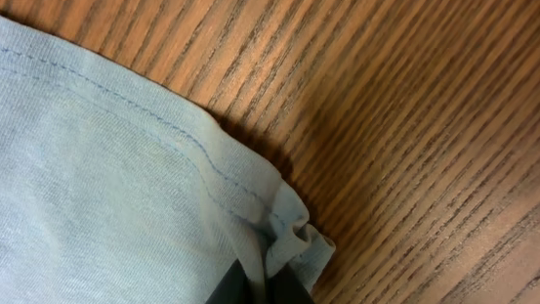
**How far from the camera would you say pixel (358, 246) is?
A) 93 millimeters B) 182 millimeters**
A) 93 millimeters

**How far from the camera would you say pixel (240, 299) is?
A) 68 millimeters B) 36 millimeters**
A) 68 millimeters

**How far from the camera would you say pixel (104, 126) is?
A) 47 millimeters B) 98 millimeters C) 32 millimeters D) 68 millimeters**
B) 98 millimeters

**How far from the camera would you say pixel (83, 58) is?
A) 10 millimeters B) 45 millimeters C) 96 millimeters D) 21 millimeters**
C) 96 millimeters

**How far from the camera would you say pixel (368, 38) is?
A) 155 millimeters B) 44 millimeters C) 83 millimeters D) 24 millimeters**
C) 83 millimeters

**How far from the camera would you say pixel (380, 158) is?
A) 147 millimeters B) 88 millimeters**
B) 88 millimeters

